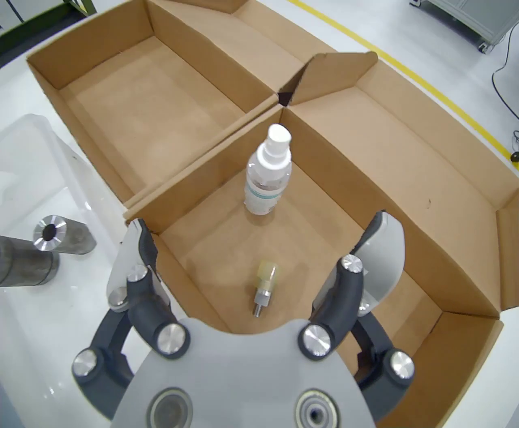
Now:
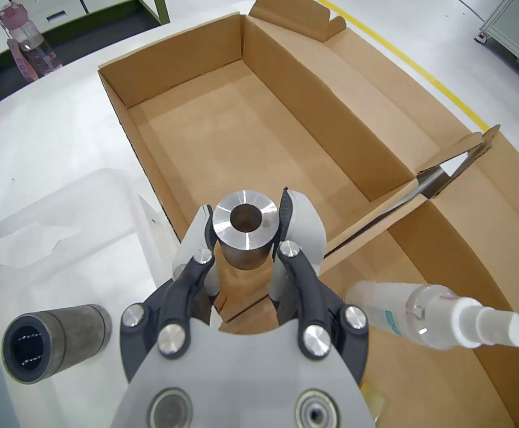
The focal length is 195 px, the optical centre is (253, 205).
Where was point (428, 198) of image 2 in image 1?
[284, 106]
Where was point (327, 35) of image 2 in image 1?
[232, 7]
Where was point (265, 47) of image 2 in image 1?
[165, 20]
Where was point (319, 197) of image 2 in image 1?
[223, 132]
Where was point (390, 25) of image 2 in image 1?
[327, 1]
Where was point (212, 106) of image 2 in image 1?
[130, 76]
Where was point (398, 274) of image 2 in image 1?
hidden
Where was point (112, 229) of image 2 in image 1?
[50, 180]
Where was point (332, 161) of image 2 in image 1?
[233, 104]
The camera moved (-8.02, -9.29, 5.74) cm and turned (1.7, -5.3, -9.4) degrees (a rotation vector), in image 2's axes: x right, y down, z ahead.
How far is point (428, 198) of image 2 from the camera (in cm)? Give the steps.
In image 1: (284, 106)
Lens distortion: too large to triangulate
Depth by eye ≈ 16.7 cm
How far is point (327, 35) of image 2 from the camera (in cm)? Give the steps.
In image 1: (232, 7)
Lens distortion: too large to triangulate
Depth by eye ≈ 35.8 cm
